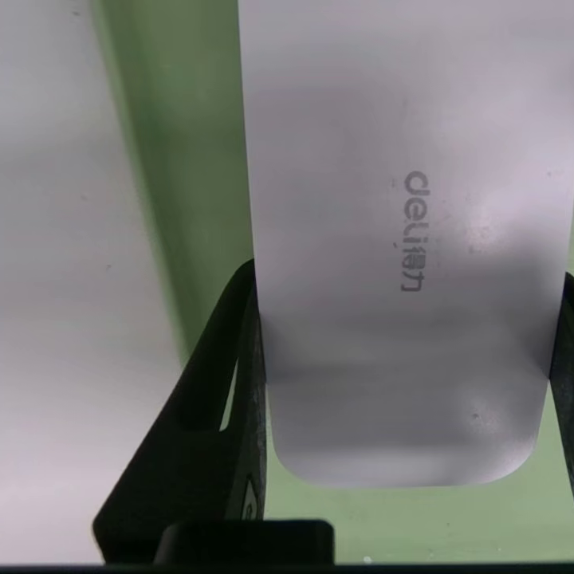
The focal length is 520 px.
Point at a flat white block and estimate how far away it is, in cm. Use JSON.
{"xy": [410, 120], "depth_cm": 9.9}
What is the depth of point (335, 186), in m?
0.103
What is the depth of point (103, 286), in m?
0.143
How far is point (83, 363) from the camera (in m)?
0.151
